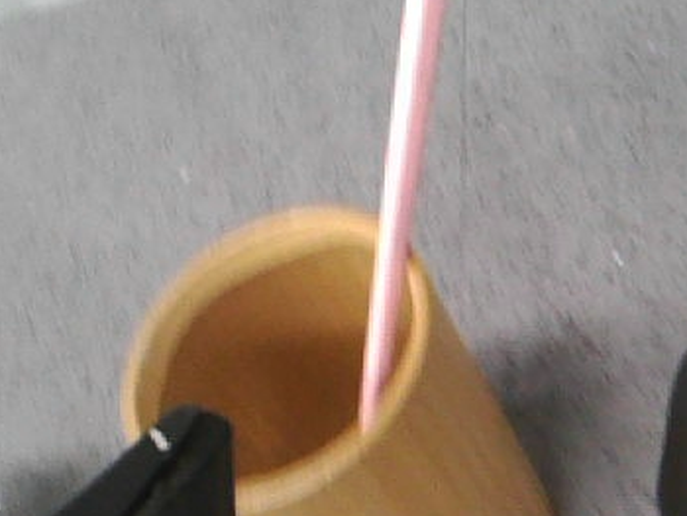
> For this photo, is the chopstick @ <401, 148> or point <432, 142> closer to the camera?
I'd say the chopstick @ <401, 148>.
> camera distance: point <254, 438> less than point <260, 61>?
Yes.
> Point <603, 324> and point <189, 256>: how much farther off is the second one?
Point <189, 256> sits 12 cm further back.
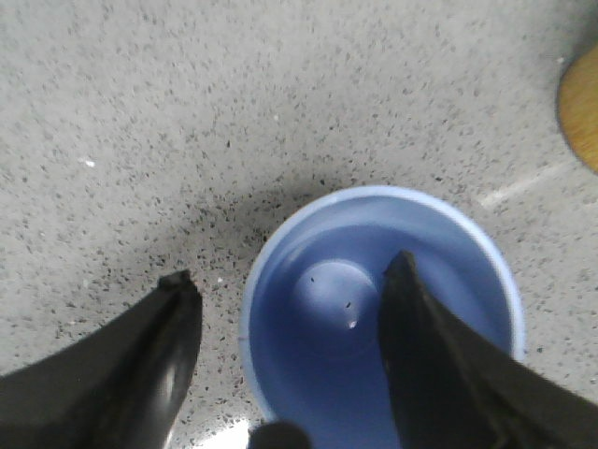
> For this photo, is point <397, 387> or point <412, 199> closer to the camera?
I'd say point <397, 387>.
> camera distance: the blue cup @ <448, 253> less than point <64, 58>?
Yes.
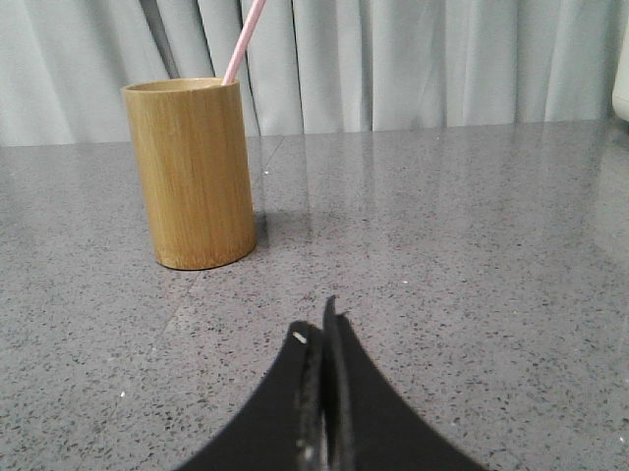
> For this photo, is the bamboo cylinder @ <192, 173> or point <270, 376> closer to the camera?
I'd say point <270, 376>.
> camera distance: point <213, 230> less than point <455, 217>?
Yes.
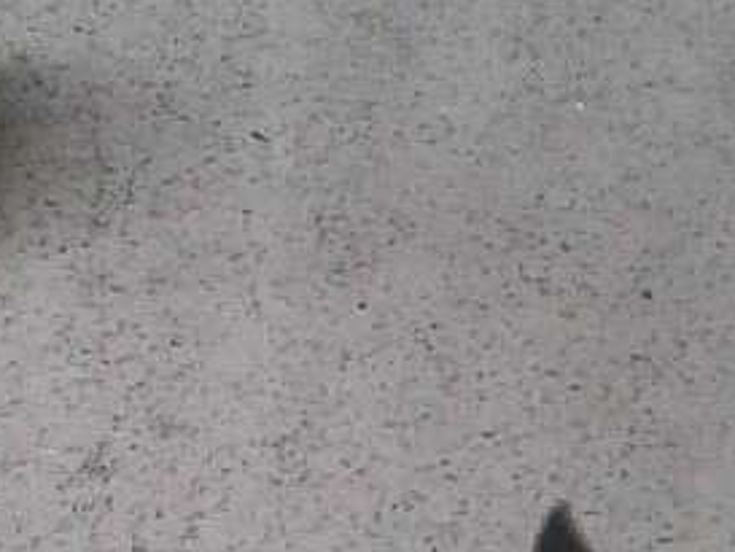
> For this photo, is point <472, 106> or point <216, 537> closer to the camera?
I'd say point <216, 537>.
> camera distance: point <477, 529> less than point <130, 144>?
Yes.
